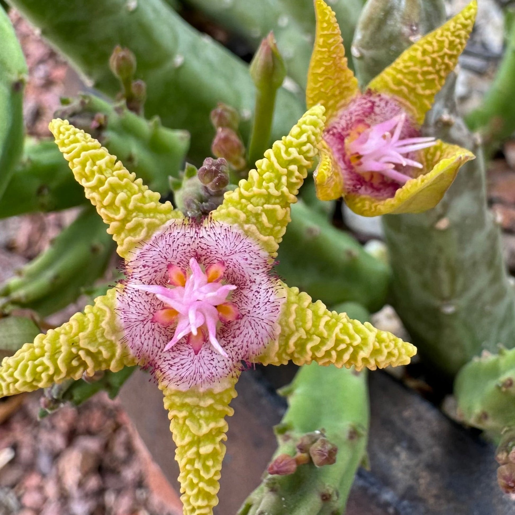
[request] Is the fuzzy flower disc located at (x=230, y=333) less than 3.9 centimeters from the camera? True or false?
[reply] False.
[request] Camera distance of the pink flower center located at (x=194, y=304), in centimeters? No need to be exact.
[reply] About 8 centimeters.
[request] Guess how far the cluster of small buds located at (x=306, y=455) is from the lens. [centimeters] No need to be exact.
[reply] About 8 centimeters.
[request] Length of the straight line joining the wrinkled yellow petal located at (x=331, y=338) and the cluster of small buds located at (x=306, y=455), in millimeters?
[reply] About 15 millimeters.
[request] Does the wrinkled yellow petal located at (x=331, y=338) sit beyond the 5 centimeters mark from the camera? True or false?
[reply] True.
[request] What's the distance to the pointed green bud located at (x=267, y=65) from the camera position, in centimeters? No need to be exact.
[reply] About 9 centimeters.
